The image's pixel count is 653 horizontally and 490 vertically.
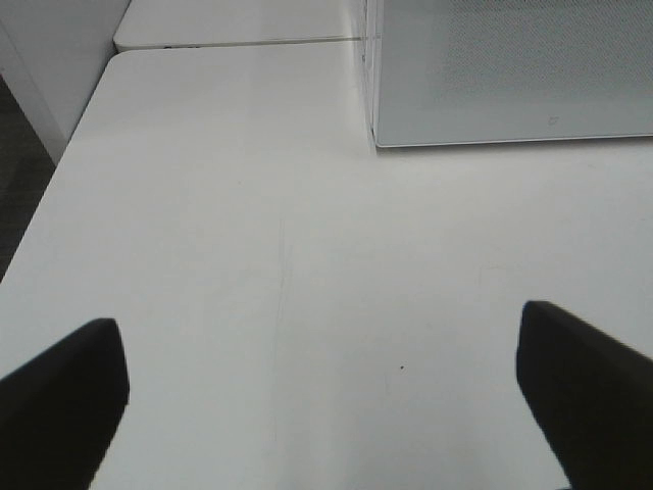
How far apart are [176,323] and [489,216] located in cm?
29.8

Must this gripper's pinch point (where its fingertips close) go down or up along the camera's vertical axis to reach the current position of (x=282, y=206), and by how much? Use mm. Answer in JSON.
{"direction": "up", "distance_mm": 48}

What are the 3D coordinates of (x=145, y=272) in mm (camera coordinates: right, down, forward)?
(-161, 44, 454)

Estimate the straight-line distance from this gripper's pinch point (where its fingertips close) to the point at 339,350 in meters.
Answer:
0.280

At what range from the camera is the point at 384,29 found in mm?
431

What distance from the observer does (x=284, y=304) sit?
16.66 inches

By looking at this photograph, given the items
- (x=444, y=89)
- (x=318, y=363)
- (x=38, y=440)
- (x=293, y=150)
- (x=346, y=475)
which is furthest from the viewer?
(x=293, y=150)

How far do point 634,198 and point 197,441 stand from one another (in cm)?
43.9

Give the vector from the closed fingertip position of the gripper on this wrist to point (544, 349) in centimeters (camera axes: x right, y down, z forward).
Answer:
(4.7, -0.4, -1.1)

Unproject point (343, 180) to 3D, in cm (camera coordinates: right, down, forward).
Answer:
(1.9, -4.4, 52.1)

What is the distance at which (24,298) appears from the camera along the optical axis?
1.448 ft

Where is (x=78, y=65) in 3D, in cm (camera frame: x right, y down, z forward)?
(-30.4, -19.4, 62.8)

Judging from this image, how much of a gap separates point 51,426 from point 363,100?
0.562 m

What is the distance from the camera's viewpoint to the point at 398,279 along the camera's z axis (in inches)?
17.12

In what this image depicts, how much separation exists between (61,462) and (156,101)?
0.596m

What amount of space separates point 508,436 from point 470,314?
95 millimetres

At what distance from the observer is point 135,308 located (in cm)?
42.8

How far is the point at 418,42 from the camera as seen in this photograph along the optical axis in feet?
1.440

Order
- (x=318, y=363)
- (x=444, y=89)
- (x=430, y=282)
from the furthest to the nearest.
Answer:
(x=444, y=89) > (x=430, y=282) > (x=318, y=363)

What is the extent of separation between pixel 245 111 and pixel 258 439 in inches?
15.27

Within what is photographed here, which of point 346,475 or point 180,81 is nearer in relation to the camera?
point 346,475

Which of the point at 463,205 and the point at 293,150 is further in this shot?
the point at 293,150

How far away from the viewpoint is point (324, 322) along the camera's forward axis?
0.410m

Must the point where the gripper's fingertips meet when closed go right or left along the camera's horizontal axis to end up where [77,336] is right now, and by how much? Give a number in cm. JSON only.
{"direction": "left", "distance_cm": 5.1}

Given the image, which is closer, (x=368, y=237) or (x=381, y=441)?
(x=381, y=441)

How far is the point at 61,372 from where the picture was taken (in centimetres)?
9.4

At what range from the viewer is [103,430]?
4.31 inches
